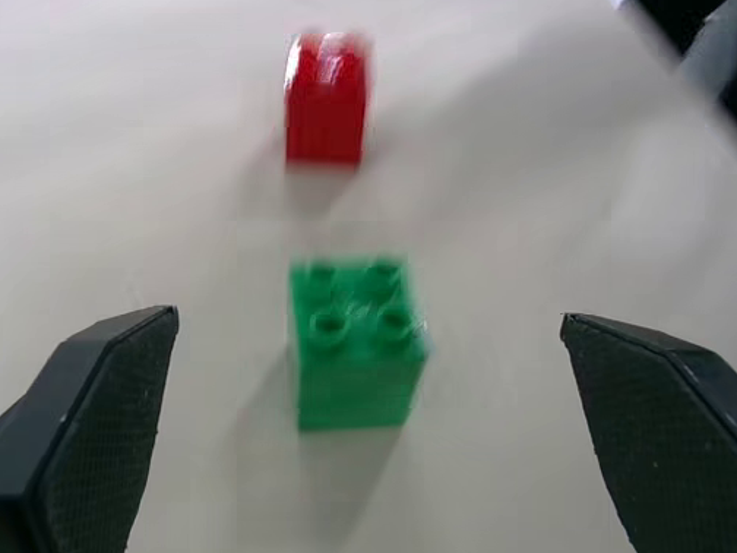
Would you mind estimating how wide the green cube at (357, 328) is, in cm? About 3.6 cm.
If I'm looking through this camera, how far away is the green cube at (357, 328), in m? About 0.160 m.
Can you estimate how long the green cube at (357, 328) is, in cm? About 5.2 cm.
